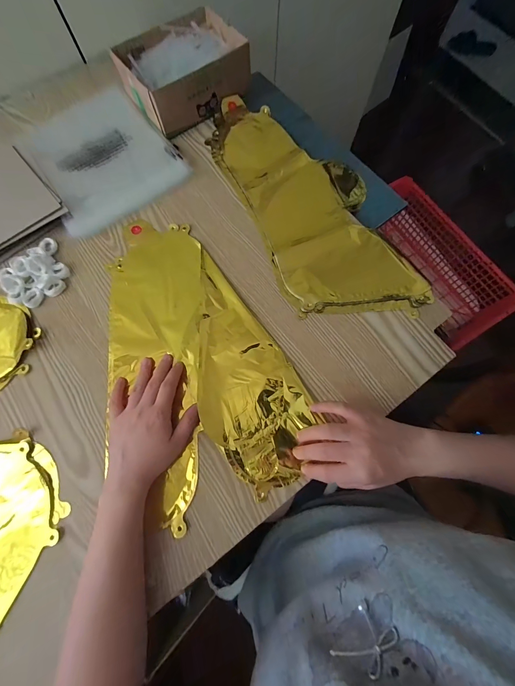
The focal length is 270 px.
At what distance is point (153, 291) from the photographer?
0.389 metres

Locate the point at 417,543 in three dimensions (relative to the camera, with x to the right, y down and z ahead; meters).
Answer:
(0.134, 0.169, 0.231)

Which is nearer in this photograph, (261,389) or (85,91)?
(261,389)

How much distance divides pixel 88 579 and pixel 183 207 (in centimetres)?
47.3

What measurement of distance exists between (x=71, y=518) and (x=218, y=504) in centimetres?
16.9

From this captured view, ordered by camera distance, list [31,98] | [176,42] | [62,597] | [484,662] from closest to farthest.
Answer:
1. [484,662]
2. [62,597]
3. [176,42]
4. [31,98]

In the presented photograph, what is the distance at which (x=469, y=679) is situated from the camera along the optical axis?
154 millimetres

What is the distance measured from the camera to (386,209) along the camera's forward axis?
0.453 metres

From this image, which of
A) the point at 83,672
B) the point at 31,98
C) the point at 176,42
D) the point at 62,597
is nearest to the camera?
the point at 83,672

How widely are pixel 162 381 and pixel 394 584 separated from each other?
11.38 inches

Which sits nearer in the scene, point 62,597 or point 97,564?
point 97,564

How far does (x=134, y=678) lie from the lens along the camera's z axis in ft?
0.837

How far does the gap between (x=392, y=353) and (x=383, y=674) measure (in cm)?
29.2

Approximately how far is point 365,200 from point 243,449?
0.442 meters

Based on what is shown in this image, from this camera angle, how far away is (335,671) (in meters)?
0.183

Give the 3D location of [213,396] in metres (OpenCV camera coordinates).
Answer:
(-0.055, 0.067, 0.344)

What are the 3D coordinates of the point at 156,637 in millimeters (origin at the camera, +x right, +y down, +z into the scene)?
(-265, 773, 717)

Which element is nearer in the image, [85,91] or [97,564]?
[97,564]

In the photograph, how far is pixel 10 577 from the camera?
0.298 meters

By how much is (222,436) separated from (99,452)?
0.152 m

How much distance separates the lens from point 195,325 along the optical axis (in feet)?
1.219

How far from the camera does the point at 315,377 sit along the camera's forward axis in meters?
0.357

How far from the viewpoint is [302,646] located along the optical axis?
214 millimetres
